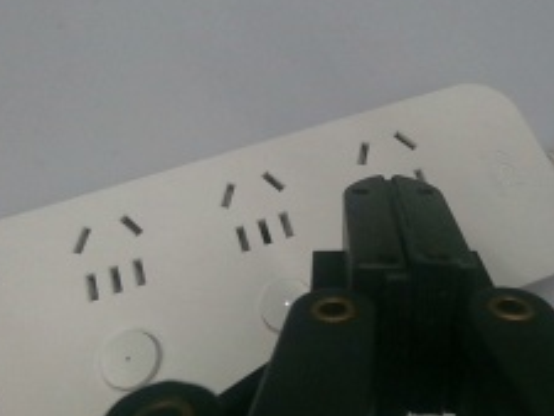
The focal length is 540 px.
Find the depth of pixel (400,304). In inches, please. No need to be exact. 3
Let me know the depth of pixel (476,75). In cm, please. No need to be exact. 20
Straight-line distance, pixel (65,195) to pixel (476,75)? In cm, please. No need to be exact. 16
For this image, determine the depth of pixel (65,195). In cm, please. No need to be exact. 19
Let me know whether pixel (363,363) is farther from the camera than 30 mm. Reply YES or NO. YES
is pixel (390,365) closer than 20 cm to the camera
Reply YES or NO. YES
